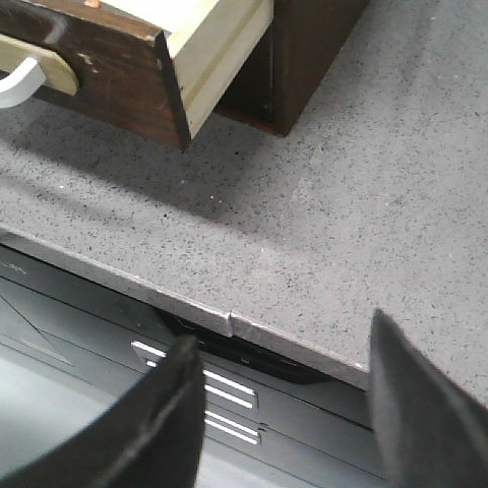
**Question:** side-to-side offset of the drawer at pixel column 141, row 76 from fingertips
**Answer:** 7.3 centimeters left.

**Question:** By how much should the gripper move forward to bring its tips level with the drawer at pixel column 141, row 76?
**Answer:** About 16.4 centimeters.

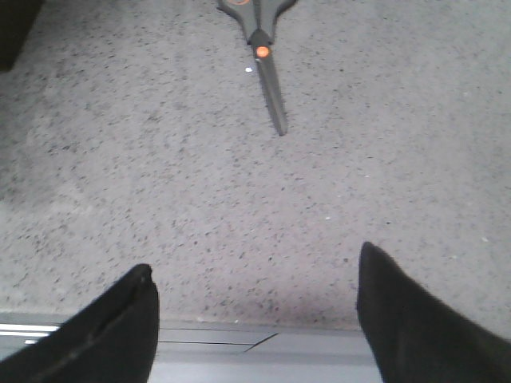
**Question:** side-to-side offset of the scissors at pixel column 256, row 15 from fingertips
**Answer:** 0.2 centimeters left.

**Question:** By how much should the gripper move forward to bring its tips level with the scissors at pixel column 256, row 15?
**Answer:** About 28.8 centimeters.

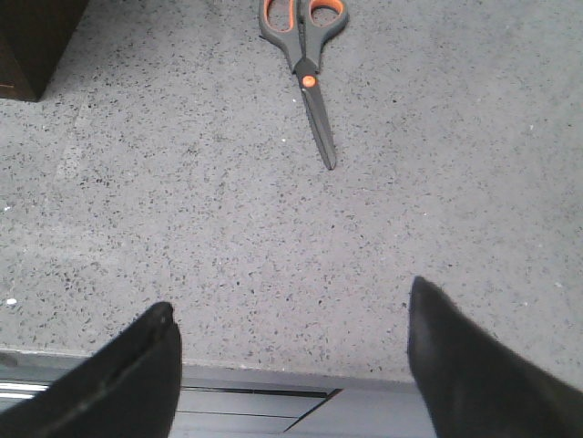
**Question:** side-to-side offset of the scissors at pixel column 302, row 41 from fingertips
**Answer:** 0.7 centimeters right.

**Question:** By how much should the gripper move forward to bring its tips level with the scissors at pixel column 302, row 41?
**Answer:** About 30.7 centimeters.

